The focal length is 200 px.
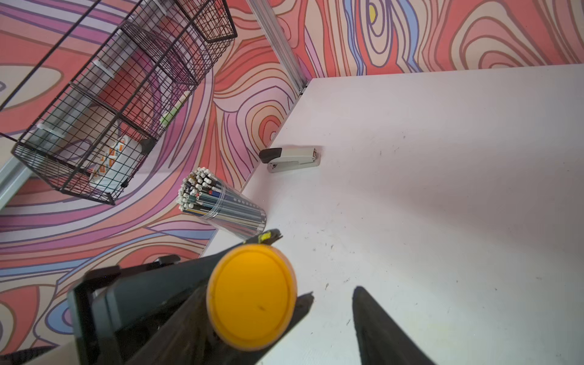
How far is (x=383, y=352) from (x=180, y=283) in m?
0.09

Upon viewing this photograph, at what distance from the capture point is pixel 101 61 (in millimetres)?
362

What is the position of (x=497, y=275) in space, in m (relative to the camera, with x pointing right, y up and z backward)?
(0.266, -0.107, -0.253)

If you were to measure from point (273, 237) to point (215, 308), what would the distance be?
0.04m

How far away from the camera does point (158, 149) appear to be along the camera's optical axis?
488 millimetres

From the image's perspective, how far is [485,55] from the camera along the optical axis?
370 mm

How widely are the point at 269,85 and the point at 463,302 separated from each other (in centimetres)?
63.1

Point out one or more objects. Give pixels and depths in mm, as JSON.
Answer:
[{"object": "grey stapler", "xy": [292, 158], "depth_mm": 488}, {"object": "round yellow lid", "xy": [251, 295], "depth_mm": 74}]

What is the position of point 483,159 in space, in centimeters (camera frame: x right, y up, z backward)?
(31.1, 3.3, -31.4)

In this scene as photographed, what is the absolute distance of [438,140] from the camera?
36.2cm

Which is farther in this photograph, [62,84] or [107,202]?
[62,84]

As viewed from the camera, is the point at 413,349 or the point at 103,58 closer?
the point at 413,349

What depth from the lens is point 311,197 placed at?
45.3 centimetres

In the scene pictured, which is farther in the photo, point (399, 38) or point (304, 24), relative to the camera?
point (304, 24)

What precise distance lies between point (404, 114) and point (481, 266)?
28.0 cm

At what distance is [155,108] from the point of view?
447 millimetres

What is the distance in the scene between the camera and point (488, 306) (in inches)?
9.63

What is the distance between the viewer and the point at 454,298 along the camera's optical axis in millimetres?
262
